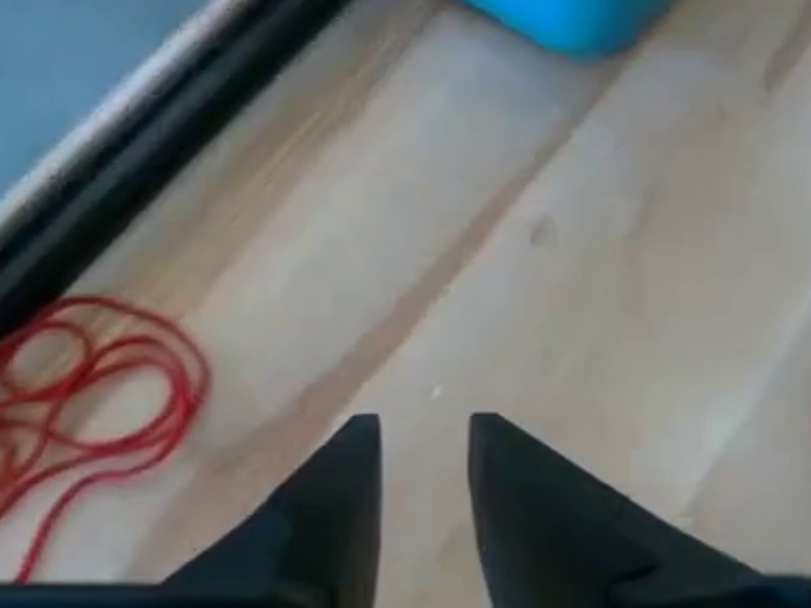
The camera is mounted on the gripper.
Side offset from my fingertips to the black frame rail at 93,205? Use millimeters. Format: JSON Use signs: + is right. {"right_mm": -96}
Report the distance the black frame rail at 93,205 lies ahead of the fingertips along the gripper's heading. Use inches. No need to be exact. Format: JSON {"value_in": 4}
